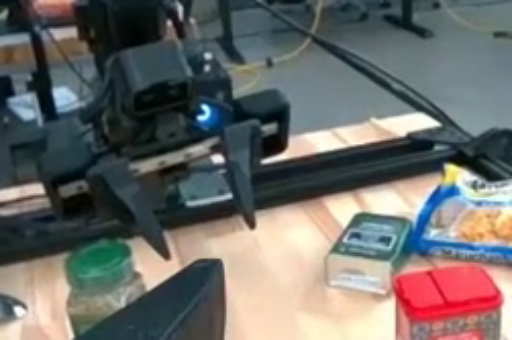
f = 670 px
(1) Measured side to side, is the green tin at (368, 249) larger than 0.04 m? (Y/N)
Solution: Y
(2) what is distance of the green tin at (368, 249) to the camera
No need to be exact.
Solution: 23 in
